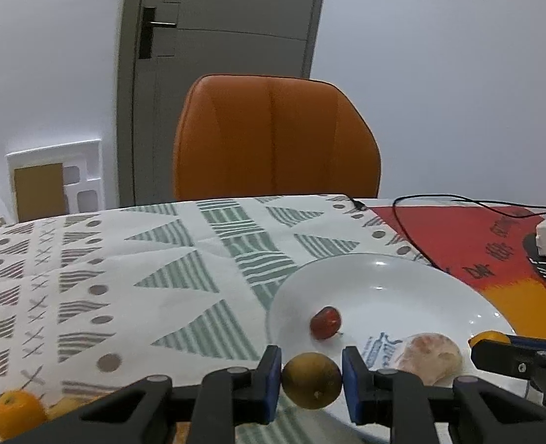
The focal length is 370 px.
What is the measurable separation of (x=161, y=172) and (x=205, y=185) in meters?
1.090

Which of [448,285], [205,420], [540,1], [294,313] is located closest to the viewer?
[205,420]

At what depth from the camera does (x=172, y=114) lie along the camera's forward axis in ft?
5.165

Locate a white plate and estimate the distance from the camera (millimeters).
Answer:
(435, 283), 323 millimeters

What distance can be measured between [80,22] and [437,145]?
1.474 m

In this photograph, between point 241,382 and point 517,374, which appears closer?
point 241,382

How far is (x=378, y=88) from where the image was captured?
4.133ft

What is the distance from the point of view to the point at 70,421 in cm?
6.3

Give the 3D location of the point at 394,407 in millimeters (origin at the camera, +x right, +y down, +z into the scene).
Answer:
(28, 44, 76)

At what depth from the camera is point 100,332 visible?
0.856ft

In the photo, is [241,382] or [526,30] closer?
[241,382]

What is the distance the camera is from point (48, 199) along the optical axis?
1.437 meters

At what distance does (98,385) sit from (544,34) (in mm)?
1038

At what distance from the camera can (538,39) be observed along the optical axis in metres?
0.639

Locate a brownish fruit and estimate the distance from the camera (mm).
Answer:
(312, 379), 121 mm

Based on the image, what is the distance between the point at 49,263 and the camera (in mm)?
340

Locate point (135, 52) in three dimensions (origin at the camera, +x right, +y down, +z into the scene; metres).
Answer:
(-0.603, -0.740, 1.387)

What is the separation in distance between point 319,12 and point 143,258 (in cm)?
165.6

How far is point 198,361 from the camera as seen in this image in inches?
9.93
